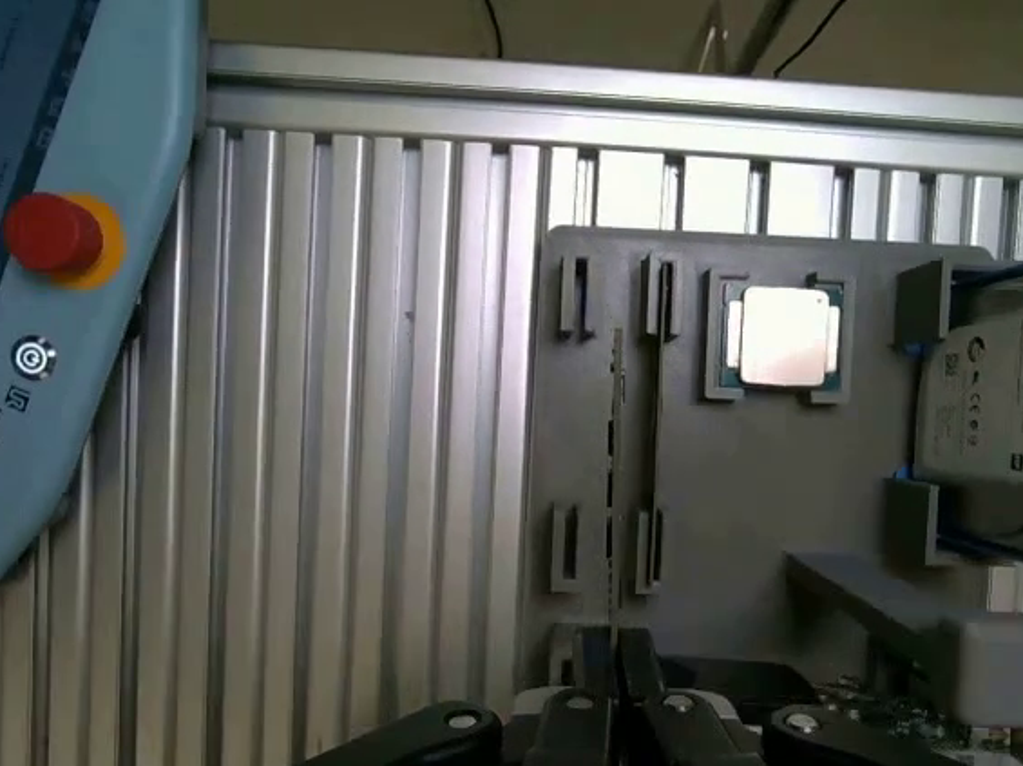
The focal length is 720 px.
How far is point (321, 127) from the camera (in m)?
0.32
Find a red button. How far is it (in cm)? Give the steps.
Position in the image: (53, 234)
Opposite edges: (53, 194), (53, 272)
Span in the image = 272 - 194 = 78 px
Actual span ≈ 2.8 cm
Distance from the camera = focal length * actual span / span in the image = 720 * 2.8 / 78 = 25.8 cm
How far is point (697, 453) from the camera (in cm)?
32.2
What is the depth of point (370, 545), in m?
0.33
